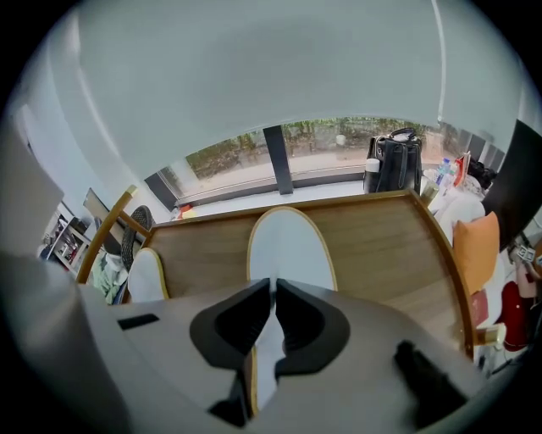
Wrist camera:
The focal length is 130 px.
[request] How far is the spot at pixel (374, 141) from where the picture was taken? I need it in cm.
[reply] 41.8 cm.
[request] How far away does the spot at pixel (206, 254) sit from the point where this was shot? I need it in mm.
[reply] 212 mm.
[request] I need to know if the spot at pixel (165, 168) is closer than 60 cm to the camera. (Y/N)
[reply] N.
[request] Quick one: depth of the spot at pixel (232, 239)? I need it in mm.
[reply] 217 mm.
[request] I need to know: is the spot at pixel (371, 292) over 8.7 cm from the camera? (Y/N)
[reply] Y.
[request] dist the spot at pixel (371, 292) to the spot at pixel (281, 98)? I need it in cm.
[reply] 54.2 cm.
